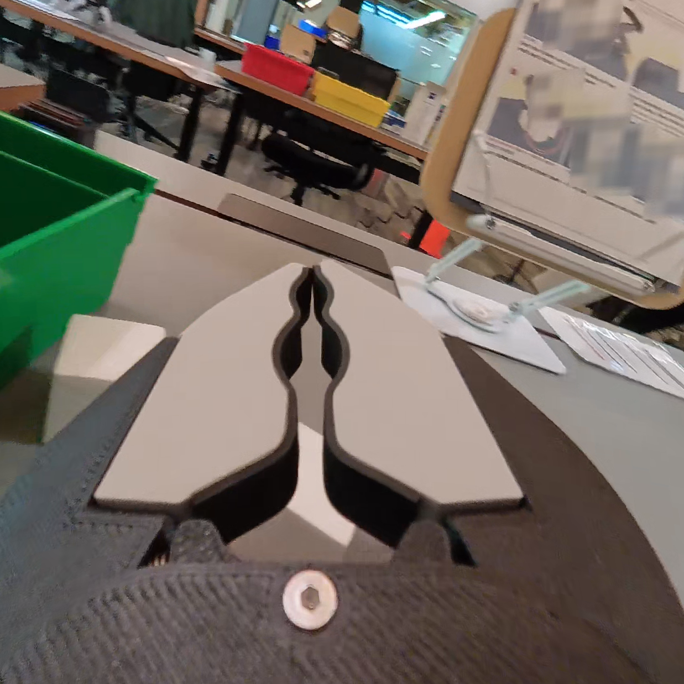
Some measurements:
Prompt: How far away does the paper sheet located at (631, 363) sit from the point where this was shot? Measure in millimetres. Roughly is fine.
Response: Around 728 mm

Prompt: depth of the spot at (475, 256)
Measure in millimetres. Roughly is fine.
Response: Around 3983 mm

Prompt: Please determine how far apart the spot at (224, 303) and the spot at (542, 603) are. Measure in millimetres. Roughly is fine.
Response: Around 80 mm

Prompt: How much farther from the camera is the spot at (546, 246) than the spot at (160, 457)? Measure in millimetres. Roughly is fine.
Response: Around 388 mm

